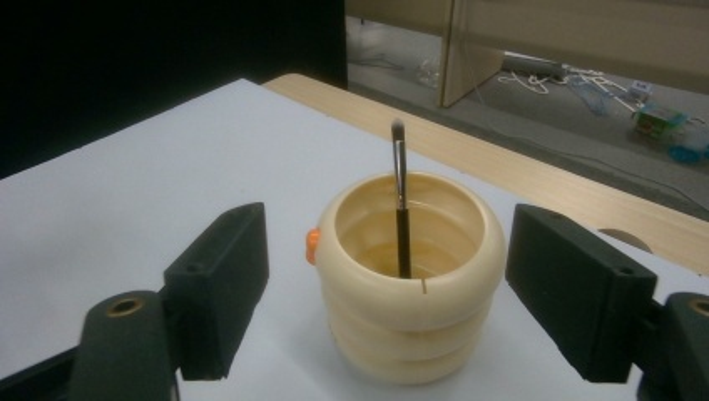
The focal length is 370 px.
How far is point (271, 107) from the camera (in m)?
0.507
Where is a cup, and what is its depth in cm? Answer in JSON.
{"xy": [410, 308], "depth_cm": 16.7}
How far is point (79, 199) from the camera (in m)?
0.381
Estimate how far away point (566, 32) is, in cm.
133.5
